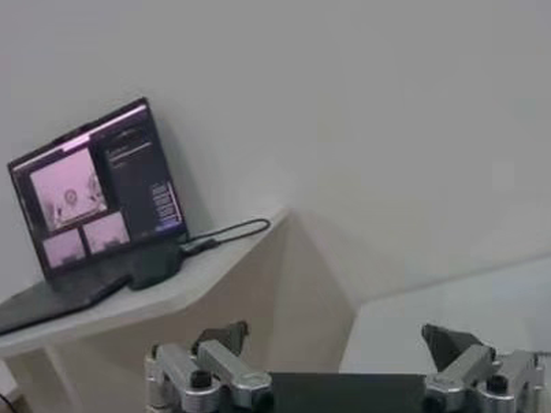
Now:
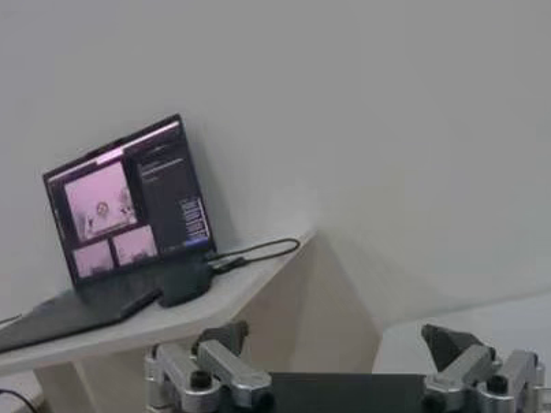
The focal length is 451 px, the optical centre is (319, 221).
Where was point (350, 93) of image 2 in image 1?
[318, 72]
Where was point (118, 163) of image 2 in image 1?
[85, 149]
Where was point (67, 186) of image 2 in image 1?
[33, 175]
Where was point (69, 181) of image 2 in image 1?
[34, 169]
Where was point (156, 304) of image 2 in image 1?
[126, 287]
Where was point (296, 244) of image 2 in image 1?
[266, 223]
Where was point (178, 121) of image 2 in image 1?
[145, 104]
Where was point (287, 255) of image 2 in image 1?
[258, 234]
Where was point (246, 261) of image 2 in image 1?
[217, 243]
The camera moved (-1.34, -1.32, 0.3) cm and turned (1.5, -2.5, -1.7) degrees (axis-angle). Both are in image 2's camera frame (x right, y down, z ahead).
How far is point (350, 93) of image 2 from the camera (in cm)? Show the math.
Same point in image 1: (318, 72)
Lens distortion: small
With the camera's turn undone = (318, 72) rotated by (-1.5, 2.5, 1.7) degrees = (342, 85)
Disparity in x = 342 - 350 = -8 px, too small to triangulate
Depth by eye ≈ 70.7 cm
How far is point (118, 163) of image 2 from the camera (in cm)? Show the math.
Same point in image 1: (85, 149)
Lens distortion: small
With the camera's turn undone = (85, 149) rotated by (-1.5, 2.5, 1.7) degrees = (112, 156)
Disparity in y = 156 - 163 = -7 px, too small to triangulate
Depth by eye ≈ 84.2 cm
